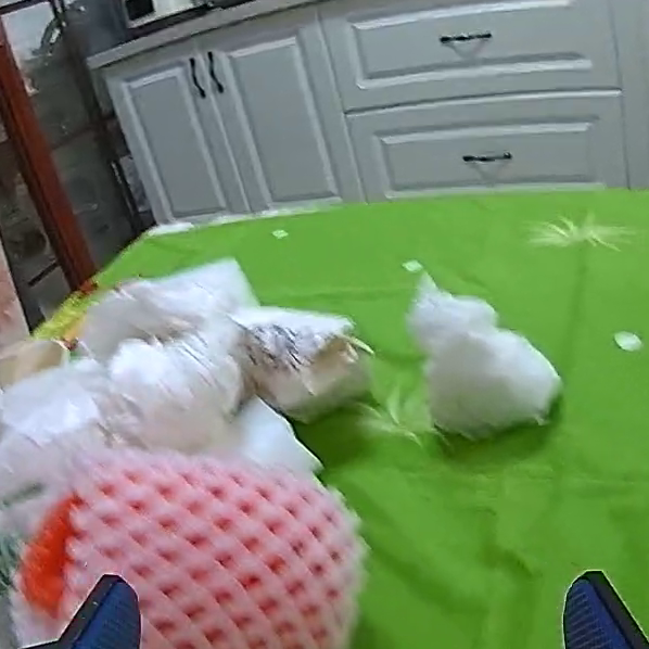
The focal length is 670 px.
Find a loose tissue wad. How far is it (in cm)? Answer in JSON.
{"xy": [482, 367], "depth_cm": 25.6}
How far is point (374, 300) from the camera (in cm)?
39.8
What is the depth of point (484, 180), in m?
1.677
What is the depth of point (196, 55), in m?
1.693
